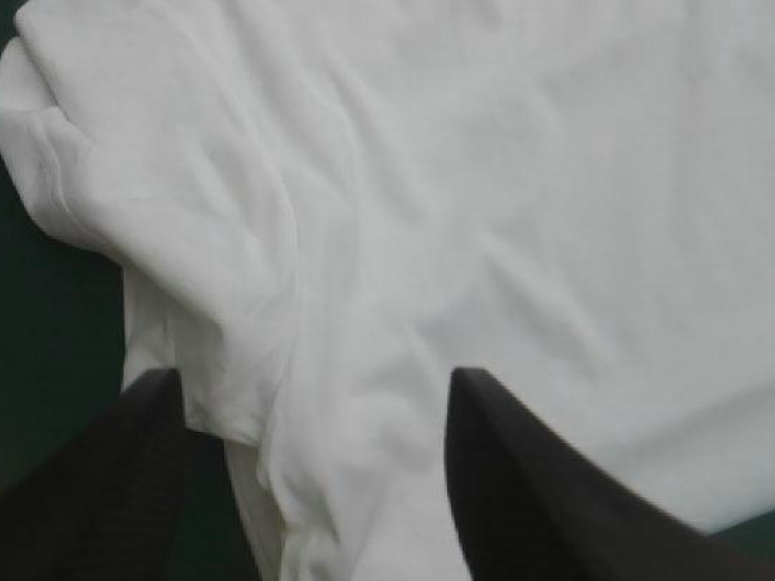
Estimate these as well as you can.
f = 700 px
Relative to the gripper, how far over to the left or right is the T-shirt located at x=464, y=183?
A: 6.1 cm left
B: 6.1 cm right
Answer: B
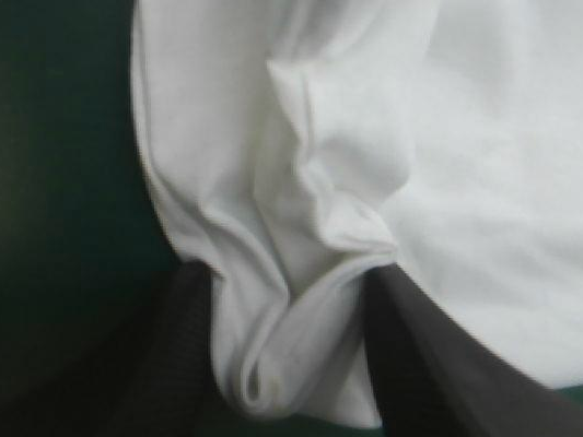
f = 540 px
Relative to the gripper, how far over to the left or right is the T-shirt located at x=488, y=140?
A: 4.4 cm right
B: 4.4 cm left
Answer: A
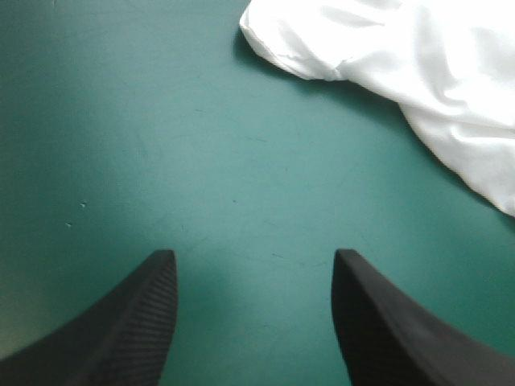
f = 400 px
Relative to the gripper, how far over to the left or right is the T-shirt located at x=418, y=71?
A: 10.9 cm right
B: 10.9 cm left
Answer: A
